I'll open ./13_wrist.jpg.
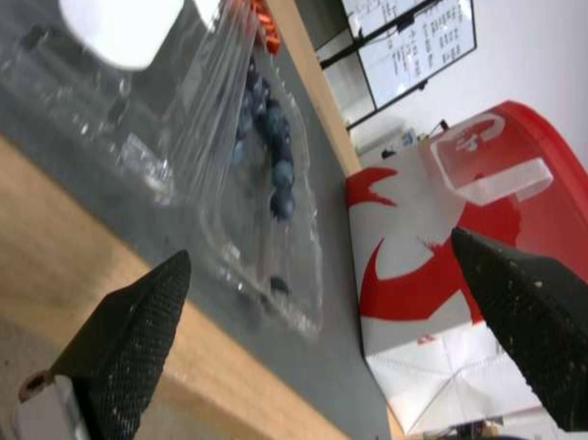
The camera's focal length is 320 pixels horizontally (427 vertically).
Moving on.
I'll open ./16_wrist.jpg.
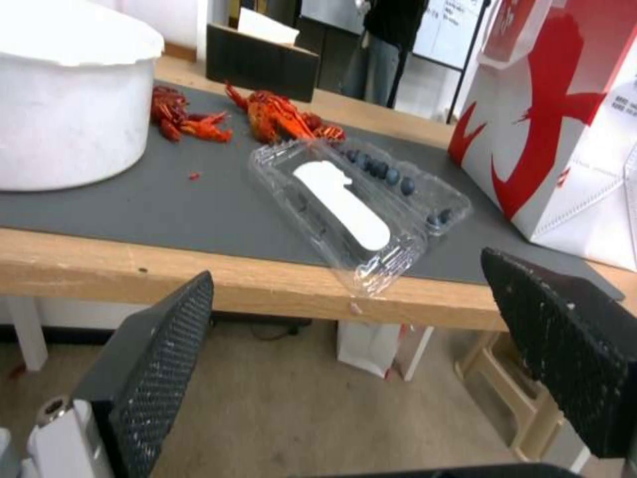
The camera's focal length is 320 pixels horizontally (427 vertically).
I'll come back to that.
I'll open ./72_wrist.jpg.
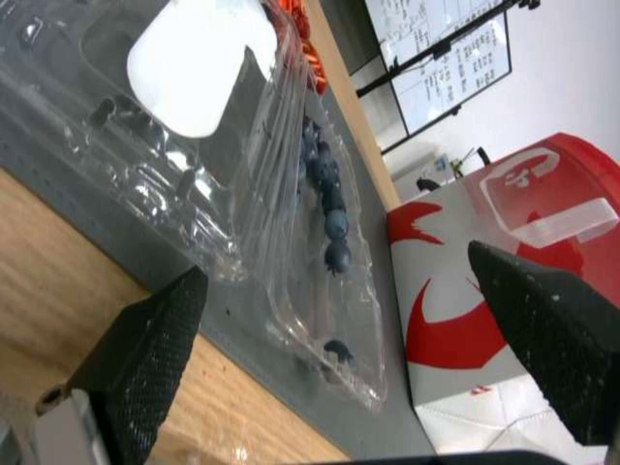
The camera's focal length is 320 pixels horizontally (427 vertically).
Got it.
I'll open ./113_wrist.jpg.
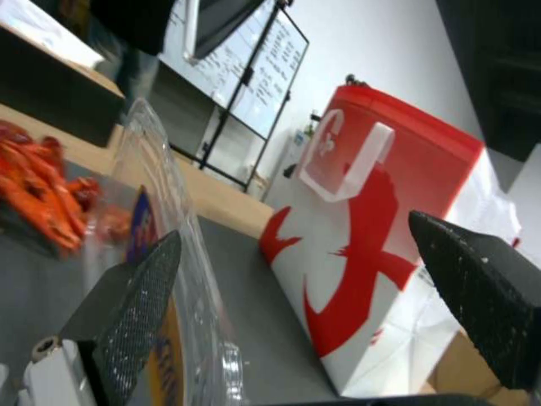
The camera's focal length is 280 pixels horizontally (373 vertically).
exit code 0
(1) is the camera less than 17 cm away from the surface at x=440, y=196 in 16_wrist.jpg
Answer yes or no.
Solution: no
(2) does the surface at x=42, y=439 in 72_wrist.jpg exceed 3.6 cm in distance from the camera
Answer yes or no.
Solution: yes
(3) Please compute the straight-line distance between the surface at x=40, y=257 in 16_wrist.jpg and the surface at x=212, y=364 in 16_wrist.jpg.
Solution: approx. 95.8 cm
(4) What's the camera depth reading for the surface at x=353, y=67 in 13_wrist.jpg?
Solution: approx. 295.5 cm
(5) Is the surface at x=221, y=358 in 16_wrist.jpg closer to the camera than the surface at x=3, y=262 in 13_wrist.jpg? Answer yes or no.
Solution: no
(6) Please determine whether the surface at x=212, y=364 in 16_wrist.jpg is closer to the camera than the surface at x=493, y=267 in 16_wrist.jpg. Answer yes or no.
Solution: no
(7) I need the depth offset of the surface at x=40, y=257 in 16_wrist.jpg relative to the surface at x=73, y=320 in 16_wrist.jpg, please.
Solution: approx. -80.3 cm
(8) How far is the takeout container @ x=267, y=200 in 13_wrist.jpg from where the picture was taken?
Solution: approx. 26.6 cm
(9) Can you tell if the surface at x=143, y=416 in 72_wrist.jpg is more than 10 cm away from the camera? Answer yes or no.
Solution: no
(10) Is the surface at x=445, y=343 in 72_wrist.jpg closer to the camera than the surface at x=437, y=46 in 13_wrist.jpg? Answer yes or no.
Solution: yes
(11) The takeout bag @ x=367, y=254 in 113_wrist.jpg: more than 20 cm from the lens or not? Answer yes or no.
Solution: yes
